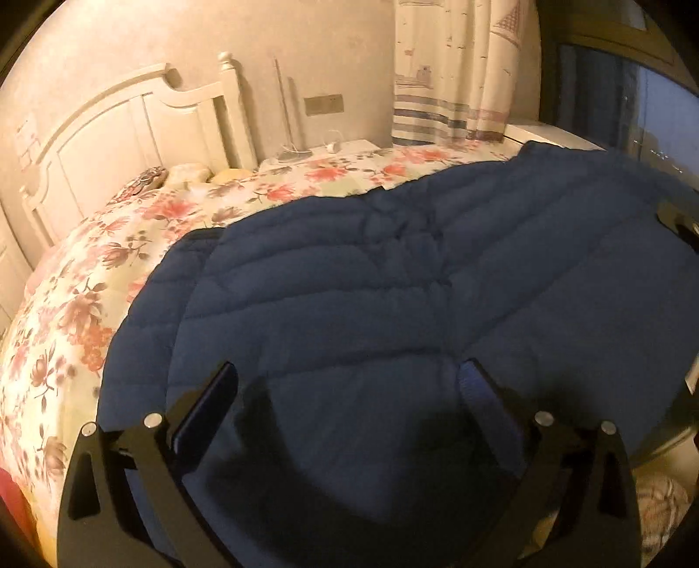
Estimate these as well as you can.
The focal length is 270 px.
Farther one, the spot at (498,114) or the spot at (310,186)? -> The spot at (498,114).
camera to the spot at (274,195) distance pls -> 40.0 centimeters.
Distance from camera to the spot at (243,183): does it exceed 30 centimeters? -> Yes.
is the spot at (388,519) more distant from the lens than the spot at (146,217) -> No.
